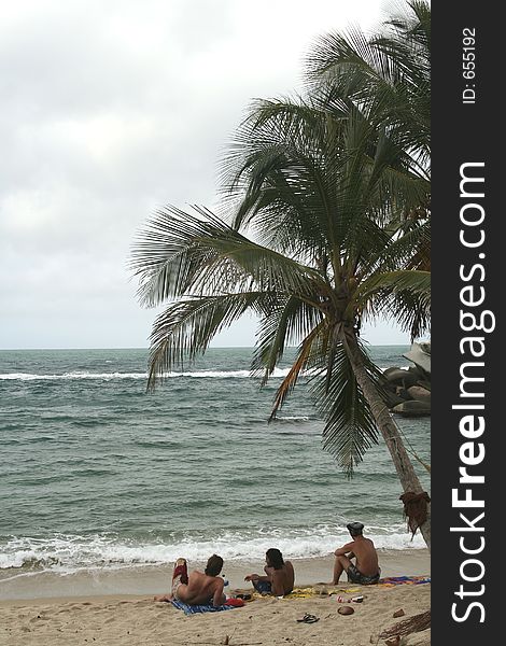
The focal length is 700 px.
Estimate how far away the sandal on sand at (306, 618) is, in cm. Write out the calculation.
Edge pixels: (297, 619), (318, 621)
Real size ≈ 22.4 cm
Size in pixels = √((318 − 297)² + (621 − 619)²) = 21 px
Depth = focal length × real size / size in pixels = 700 × 22.4 / 21 = 746.7 cm
